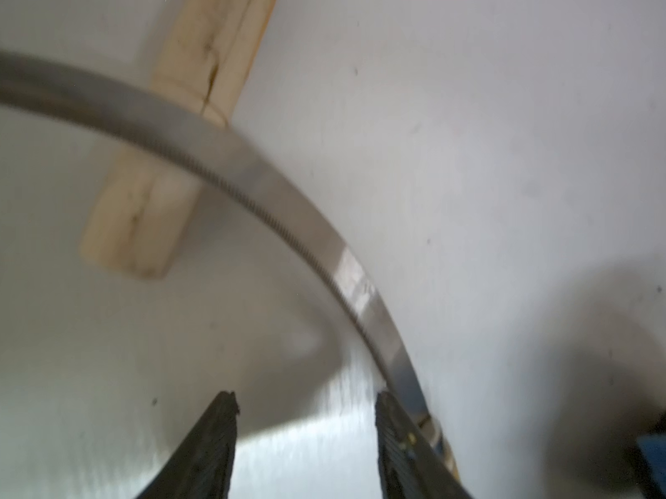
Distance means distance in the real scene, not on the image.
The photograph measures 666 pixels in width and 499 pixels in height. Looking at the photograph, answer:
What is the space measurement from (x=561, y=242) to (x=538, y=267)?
1.8 centimetres

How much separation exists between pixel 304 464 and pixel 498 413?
0.307 ft

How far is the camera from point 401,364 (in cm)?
11.9

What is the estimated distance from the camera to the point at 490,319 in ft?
0.445

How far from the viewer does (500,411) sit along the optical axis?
14.0 centimetres

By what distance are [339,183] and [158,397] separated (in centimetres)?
9.7

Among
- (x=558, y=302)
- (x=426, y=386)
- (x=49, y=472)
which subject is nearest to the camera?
(x=49, y=472)

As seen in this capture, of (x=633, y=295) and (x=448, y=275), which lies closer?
(x=448, y=275)

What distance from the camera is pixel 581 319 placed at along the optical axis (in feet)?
0.507

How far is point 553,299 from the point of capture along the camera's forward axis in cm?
14.8

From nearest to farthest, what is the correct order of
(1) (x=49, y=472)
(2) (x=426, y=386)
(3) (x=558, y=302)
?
(1) (x=49, y=472) → (2) (x=426, y=386) → (3) (x=558, y=302)

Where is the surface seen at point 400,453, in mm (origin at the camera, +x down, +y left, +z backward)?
(48, -17, -73)

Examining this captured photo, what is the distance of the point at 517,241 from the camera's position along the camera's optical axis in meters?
0.139

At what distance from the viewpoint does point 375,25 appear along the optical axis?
111 mm

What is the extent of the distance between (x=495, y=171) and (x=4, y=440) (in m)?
0.203

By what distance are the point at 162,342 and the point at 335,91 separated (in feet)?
0.347

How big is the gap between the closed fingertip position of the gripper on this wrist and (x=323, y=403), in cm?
1.9

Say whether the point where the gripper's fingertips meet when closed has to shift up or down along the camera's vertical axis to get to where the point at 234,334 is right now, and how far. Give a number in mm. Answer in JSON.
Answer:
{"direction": "up", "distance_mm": 21}

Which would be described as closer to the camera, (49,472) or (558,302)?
(49,472)

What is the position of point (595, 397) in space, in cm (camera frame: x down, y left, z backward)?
(7.3, -13.7, -16.1)

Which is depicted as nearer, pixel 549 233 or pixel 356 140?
pixel 356 140

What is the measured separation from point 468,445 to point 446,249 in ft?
0.283

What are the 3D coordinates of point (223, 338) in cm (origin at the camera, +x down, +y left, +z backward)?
(3.0, 4.0, -9.8)

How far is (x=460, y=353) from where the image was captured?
0.131 metres

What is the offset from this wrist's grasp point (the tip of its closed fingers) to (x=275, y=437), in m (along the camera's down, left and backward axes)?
(0.018, 0.013, -0.011)

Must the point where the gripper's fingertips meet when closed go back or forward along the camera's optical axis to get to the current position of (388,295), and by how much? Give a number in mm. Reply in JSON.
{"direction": "forward", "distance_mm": 23}

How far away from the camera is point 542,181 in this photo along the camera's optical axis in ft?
0.468
